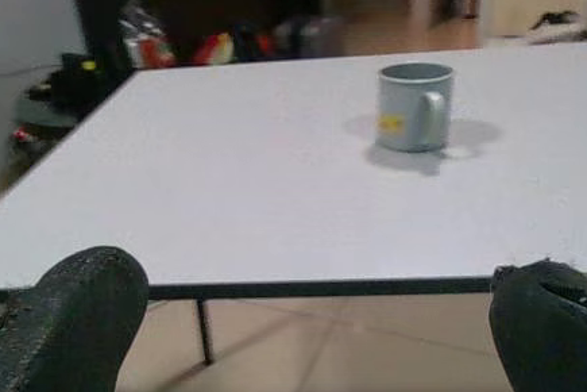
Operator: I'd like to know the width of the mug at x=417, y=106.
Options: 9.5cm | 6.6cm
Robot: 6.6cm
